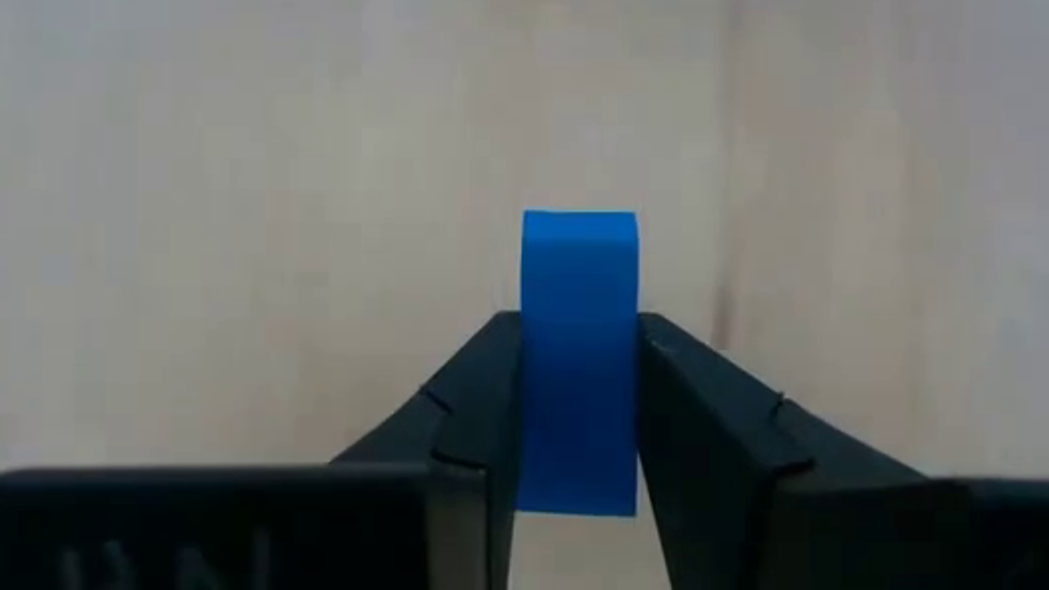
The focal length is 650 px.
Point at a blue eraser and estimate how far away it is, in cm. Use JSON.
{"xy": [576, 243], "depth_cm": 10.4}
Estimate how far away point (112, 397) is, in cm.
15.3
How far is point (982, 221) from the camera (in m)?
0.149
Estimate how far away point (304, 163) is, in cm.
16.3
